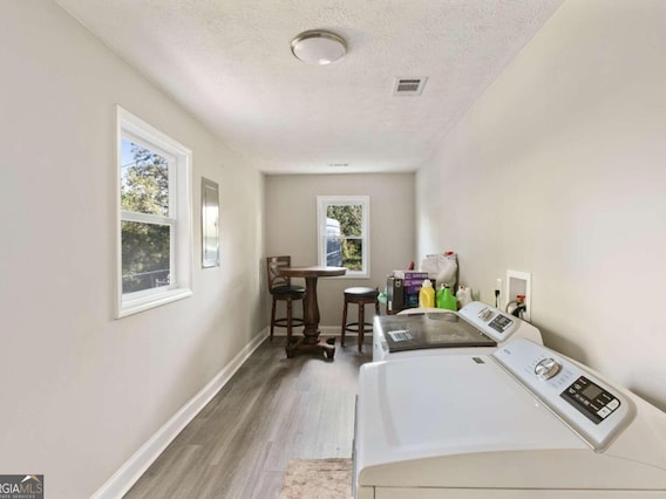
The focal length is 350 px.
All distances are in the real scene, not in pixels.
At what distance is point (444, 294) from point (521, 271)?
0.90m

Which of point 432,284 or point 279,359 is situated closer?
point 432,284

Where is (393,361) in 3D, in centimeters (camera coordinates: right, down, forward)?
(22, 41, 127)

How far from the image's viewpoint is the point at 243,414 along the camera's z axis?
2.68 m

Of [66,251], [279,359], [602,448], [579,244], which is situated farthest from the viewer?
[279,359]

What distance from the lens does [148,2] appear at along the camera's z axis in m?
1.43

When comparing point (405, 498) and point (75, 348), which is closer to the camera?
point (405, 498)

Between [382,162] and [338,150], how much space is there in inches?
30.2

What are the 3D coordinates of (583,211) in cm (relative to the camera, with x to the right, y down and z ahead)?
(92, -14, 124)

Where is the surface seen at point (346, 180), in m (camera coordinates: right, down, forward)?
(0.20, -0.99, 5.03)

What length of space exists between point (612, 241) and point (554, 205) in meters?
0.38

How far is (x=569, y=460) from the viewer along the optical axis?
0.71 metres

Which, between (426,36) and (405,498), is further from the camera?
(426,36)

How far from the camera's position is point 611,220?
1.10 meters

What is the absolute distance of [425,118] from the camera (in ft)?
8.97

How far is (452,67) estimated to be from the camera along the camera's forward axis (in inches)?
75.0

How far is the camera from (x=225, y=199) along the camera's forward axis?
3.47 metres

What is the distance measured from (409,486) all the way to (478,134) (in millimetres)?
2235

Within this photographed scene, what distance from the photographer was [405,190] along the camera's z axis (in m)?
4.96

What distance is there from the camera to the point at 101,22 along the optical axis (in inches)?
62.2

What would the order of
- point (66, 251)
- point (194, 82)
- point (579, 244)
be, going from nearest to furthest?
point (579, 244), point (66, 251), point (194, 82)

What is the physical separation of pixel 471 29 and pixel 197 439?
2.84m

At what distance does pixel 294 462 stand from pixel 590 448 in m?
1.75
